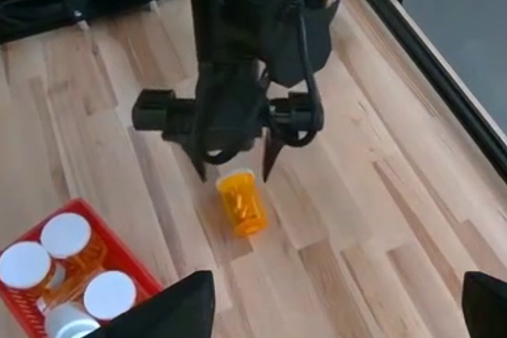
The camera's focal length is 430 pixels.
Which arrow key, left or right, moves a cursor on this image from the unlabeled orange pill bottle at pixel (237, 182) toward the white cap at pixel (66, 232)?

left

Copying the photo's arrangement of the unlabeled orange pill bottle at pixel (237, 182) and the white cap at pixel (66, 232) onto a shelf, which side would the unlabeled orange pill bottle at pixel (237, 182) occupy, left or right?

right

